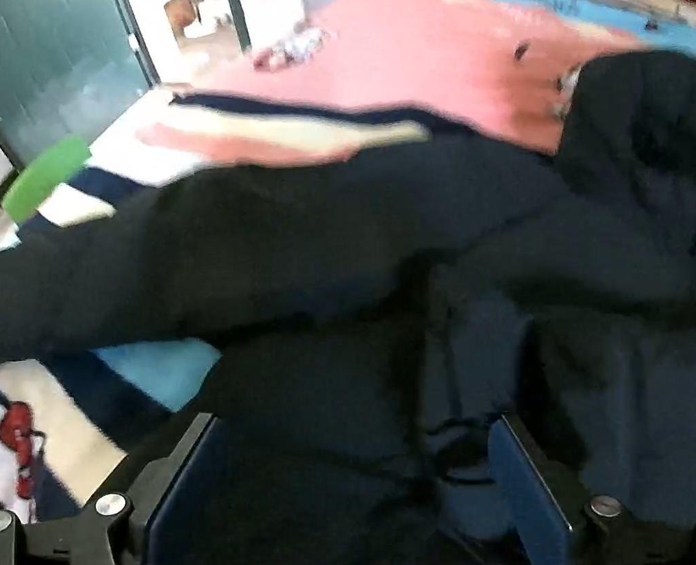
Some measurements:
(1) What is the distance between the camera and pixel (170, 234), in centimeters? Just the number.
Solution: 27.4
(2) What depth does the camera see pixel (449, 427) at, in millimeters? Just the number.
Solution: 173
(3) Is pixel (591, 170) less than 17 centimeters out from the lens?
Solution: Nope
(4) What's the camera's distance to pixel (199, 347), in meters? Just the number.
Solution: 0.267
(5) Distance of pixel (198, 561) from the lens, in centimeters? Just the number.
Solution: 15.6
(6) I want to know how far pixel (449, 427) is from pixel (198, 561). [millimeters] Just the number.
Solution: 133
